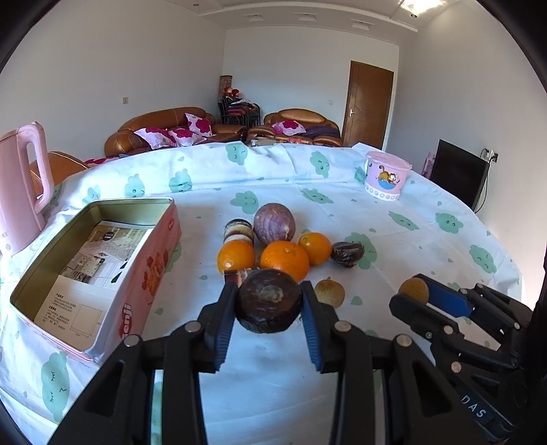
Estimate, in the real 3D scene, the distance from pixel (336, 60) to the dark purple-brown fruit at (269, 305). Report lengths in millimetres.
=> Roughly 4524 mm.
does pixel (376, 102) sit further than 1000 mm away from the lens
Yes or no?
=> yes
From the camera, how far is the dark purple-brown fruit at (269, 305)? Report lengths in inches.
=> Estimated at 4 in.
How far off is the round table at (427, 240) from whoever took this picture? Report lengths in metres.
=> It's about 0.28 m away.
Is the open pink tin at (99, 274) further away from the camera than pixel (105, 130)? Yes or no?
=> no
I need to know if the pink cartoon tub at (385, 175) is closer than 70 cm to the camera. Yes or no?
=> yes
